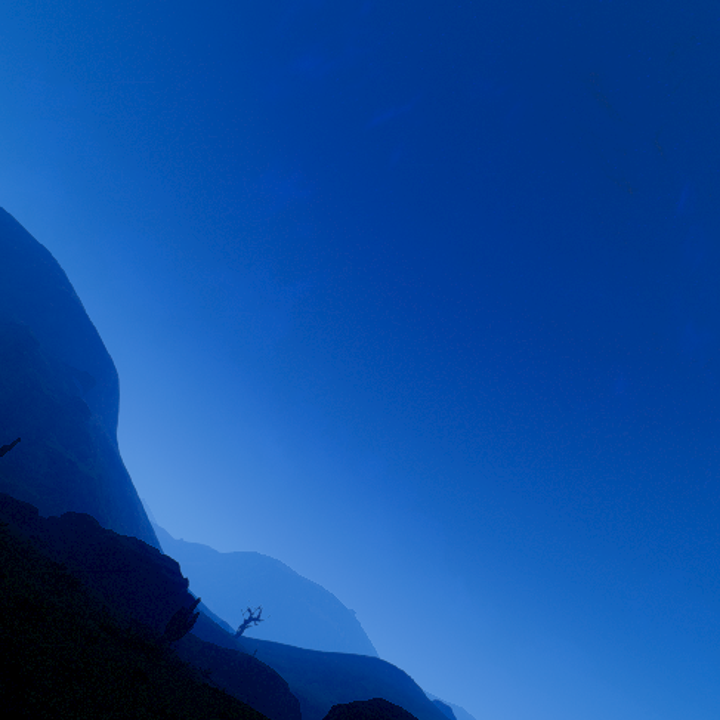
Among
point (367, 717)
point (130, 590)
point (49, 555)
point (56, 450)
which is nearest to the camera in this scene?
point (367, 717)

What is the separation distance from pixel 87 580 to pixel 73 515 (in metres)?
9.84

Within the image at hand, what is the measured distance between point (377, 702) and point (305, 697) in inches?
1885

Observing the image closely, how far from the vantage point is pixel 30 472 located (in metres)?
63.0

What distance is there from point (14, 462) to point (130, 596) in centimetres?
4010

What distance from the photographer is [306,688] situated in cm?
6851

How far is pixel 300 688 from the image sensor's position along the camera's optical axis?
67.4 meters

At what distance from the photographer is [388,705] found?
82.0 feet

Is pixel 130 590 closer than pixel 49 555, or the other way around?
pixel 49 555

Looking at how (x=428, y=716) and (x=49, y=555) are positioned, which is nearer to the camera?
(x=49, y=555)

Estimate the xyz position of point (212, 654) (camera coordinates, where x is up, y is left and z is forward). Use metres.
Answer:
(-28.06, 13.98, 43.66)

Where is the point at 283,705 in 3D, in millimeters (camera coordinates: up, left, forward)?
(-31744, 6983, 41816)

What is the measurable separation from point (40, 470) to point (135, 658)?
6572 centimetres

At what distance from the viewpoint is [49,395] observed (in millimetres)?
77928

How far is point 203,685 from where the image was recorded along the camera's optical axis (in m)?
12.9

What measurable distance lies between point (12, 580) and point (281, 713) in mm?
41335

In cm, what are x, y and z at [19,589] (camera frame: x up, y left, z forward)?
(-473, 696, 950)

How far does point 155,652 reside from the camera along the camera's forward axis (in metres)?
13.7

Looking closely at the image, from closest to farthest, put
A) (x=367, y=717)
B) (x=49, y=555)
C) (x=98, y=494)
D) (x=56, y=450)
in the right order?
(x=367, y=717) → (x=49, y=555) → (x=56, y=450) → (x=98, y=494)

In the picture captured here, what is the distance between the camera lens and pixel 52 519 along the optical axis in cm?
3929

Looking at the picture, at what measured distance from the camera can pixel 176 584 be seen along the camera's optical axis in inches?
1501

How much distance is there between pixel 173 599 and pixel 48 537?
1087cm

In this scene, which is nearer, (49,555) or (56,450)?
(49,555)
